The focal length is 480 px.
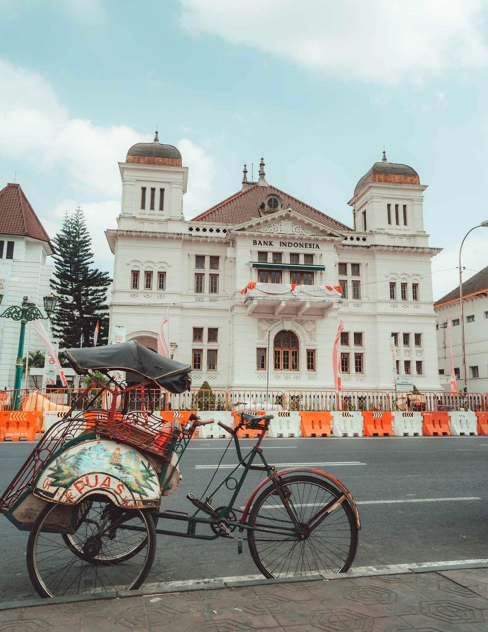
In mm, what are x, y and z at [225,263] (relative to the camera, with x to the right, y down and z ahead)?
(-1344, -3889, 35438)

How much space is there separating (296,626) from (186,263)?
3259 centimetres

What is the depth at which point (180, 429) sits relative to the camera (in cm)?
412

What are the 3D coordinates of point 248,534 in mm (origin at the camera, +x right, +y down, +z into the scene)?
(33, 1787, 3904)

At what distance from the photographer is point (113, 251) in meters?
37.8

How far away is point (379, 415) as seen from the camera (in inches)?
750

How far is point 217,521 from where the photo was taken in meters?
3.96

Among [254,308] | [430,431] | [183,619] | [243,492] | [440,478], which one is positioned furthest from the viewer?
[254,308]

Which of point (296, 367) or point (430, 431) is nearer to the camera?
point (430, 431)

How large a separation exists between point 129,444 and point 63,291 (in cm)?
4420

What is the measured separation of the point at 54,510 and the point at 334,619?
2147 millimetres

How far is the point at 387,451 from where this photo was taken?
42.3 ft

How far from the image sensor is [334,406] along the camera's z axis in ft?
90.4

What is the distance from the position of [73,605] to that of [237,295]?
29852 mm

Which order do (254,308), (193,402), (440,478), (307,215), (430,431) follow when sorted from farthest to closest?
(307,215) → (254,308) → (193,402) → (430,431) → (440,478)

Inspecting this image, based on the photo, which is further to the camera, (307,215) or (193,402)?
(307,215)

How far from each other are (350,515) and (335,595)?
69cm

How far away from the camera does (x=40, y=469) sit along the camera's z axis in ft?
12.1

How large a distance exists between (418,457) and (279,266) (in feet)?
74.8

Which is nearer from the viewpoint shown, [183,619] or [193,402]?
[183,619]

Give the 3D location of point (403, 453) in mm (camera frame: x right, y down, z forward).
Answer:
(4152, 3567, 12430)

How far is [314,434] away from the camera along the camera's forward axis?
18.3 metres

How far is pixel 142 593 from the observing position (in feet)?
11.3
